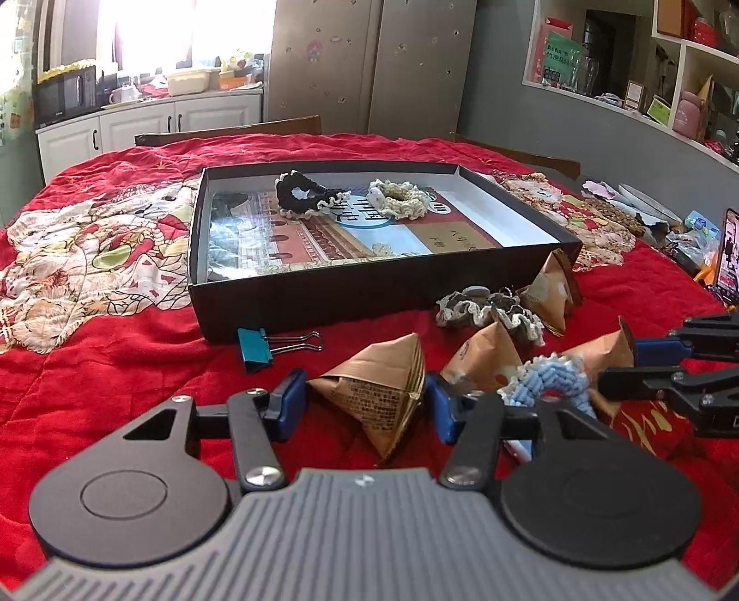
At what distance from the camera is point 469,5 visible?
1140 mm

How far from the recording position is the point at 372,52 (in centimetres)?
120.6

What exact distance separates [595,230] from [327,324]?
0.43 metres

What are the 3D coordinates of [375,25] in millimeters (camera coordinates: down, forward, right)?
(-1129, 1127, 41)

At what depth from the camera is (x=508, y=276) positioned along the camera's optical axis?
25.0 cm

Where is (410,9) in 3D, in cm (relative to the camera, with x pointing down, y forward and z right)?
(-123.4, 110.9, 19.7)

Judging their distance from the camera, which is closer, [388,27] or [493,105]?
[388,27]

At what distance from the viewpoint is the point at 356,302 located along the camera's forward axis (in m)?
0.21

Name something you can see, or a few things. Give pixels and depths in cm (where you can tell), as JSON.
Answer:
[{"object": "grey frilled scrunchie", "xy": [485, 310], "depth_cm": 18.8}, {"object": "teal binder clip", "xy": [254, 345], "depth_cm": 18.0}, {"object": "black box", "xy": [324, 296], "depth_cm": 19.5}, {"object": "phone", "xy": [728, 259]}, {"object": "black scrunchie", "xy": [300, 194], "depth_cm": 32.8}, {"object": "cream scrunchie", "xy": [400, 199]}]

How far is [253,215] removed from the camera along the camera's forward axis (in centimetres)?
30.4

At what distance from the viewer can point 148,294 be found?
207mm

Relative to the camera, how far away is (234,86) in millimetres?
1506

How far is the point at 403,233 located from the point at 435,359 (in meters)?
0.15

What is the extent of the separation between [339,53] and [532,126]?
85.0cm

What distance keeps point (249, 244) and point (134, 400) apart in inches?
6.11

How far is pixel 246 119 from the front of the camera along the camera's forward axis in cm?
152.3

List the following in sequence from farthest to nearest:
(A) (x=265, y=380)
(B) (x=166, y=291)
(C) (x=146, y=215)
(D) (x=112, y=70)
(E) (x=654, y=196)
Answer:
(D) (x=112, y=70), (E) (x=654, y=196), (C) (x=146, y=215), (B) (x=166, y=291), (A) (x=265, y=380)

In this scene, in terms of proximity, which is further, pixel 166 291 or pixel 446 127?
pixel 446 127
